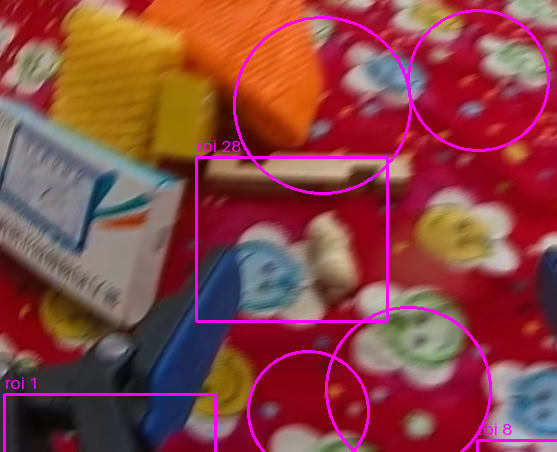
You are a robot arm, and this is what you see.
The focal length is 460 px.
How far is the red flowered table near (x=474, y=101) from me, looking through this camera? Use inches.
7.6 inches
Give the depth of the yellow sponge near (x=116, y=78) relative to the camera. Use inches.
6.4 inches
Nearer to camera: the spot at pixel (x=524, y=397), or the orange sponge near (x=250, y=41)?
the spot at pixel (x=524, y=397)
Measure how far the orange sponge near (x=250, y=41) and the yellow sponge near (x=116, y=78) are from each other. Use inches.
2.2 inches
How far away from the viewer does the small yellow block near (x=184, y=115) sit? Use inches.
5.8 inches
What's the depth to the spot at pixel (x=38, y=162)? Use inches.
5.7 inches
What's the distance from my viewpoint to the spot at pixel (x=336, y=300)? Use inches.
6.1 inches
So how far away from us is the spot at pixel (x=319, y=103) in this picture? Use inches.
7.7 inches
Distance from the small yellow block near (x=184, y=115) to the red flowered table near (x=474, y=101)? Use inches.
5.2 inches
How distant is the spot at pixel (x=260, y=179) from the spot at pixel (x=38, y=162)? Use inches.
3.2 inches
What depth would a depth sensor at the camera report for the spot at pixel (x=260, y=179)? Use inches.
6.7 inches
